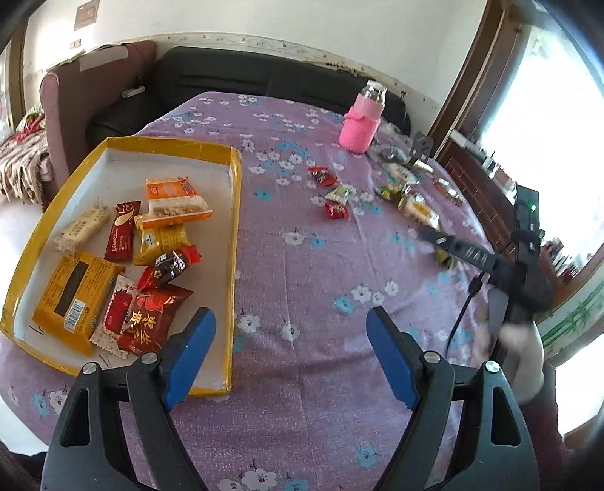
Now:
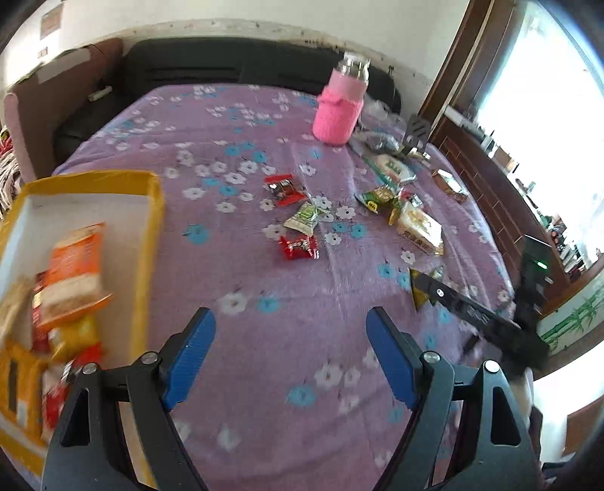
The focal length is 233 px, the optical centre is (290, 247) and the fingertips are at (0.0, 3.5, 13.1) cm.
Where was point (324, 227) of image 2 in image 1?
[352, 203]
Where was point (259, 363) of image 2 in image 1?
[314, 277]
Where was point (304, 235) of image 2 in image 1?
[340, 204]
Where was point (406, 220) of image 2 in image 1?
[411, 207]
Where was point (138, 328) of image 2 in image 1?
[234, 238]
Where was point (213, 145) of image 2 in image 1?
[269, 139]
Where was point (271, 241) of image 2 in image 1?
[317, 206]
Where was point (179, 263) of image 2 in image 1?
[253, 210]
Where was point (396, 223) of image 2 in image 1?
[404, 208]
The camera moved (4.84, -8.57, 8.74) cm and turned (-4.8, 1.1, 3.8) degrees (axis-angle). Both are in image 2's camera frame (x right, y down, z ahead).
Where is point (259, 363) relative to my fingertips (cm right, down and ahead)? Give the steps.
Same point in image 1: (314, 277)
Lens distortion: too large to triangulate
Depth by eye ≈ 17.5 cm
Right of the camera ≈ -2.6 cm
Down from the camera ≈ 9.6 cm
From the fingertips = (right, down, depth) - fingertips = (-2.6, 9.6, 17.5) - (0.0, 3.5, 13.1) = (-2.6, 6.1, 4.4) cm
Would the fingertips close on that exact spot? no
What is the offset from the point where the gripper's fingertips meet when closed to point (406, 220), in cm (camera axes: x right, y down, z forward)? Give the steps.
Same point in image 1: (411, 207)
Lens distortion: too large to triangulate
Depth by eye ≈ 30.6 cm
Right of the camera ≈ 16.8 cm
Down from the camera ≈ -4.0 cm
From the fingertips = (right, down, depth) - fingertips = (16.8, -4.0, 30.6) - (0.0, 3.5, 13.1) = (16.8, -7.5, 17.5) cm
Would the fingertips close on that exact spot? no
